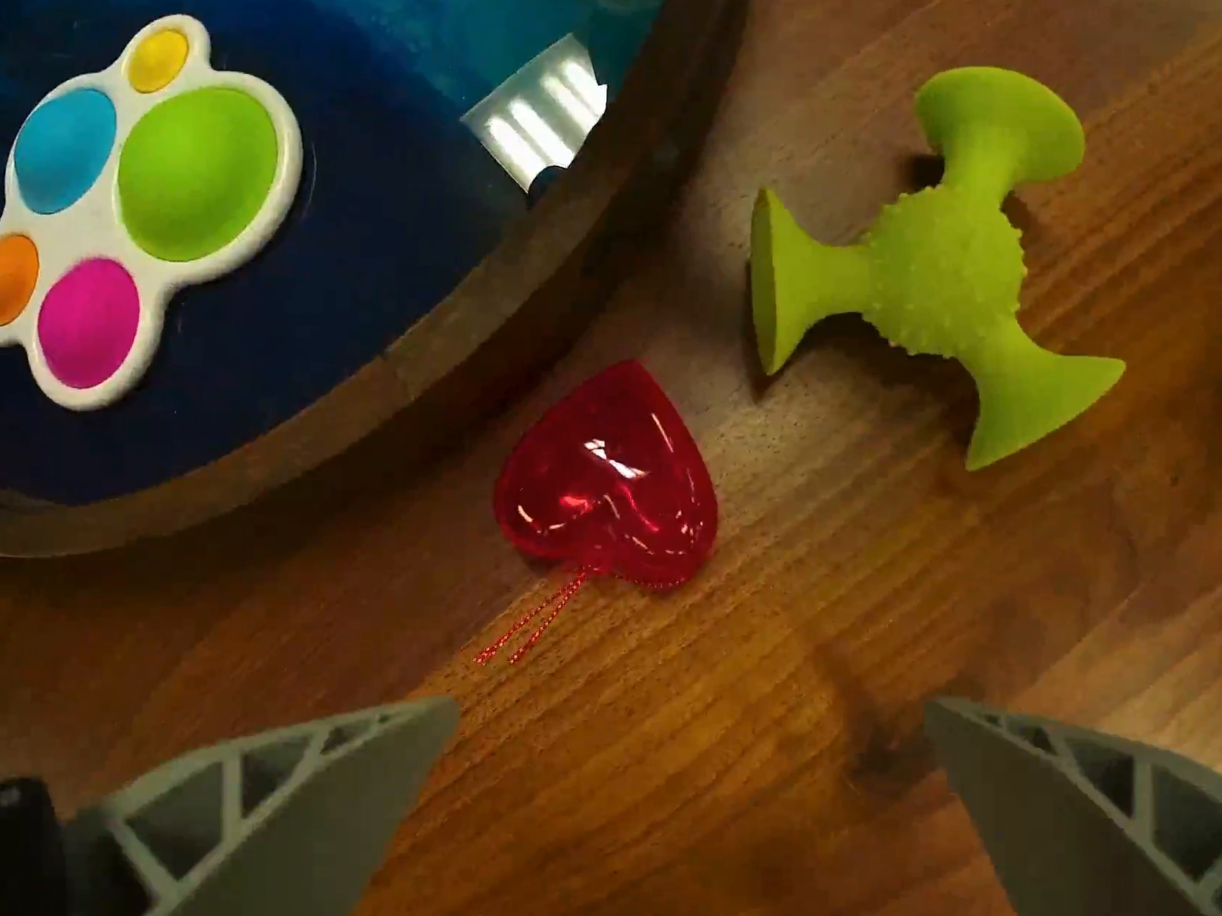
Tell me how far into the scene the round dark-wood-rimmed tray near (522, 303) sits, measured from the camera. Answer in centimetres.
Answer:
17.3cm
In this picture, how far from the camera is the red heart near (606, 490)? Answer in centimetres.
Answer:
19.9cm
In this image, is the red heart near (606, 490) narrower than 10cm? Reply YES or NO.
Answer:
YES
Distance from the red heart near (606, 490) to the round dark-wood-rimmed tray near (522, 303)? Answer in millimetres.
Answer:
55mm
